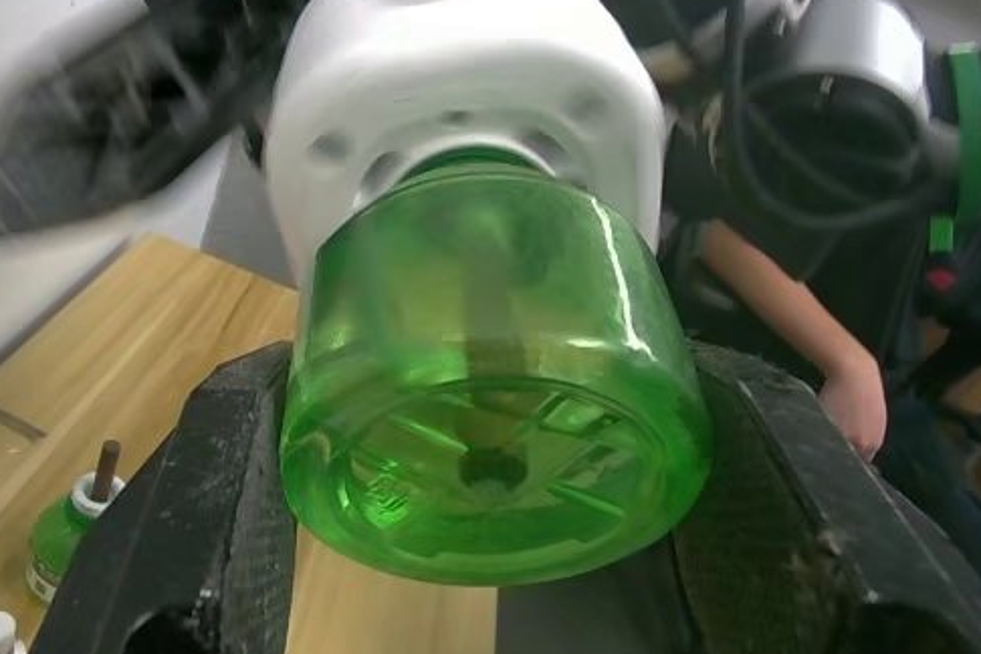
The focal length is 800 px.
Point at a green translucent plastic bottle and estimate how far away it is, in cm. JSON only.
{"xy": [497, 426], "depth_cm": 7.5}
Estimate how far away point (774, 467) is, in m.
0.067
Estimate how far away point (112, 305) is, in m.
0.499
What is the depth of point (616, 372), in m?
0.070
